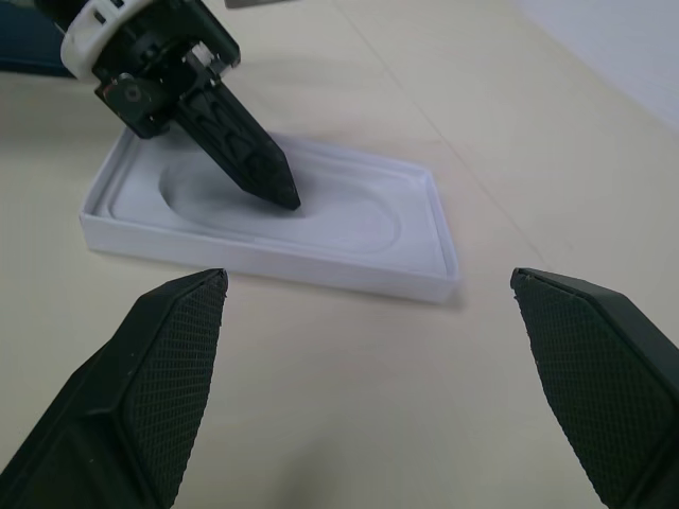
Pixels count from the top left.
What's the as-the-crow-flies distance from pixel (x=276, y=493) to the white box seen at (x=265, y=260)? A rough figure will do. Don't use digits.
ninety-four millimetres
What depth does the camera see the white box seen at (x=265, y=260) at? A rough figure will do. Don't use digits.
one hundred eighty-six millimetres
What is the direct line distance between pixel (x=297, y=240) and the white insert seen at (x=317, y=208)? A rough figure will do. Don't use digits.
twenty-nine millimetres
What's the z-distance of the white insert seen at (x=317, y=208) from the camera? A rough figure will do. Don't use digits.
two hundred twenty-six millimetres
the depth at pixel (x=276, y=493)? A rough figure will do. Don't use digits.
one hundred twenty-four millimetres
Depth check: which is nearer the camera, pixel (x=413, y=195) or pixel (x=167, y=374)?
pixel (x=167, y=374)
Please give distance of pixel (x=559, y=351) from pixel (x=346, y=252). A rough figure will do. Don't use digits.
one hundred thirty-five millimetres
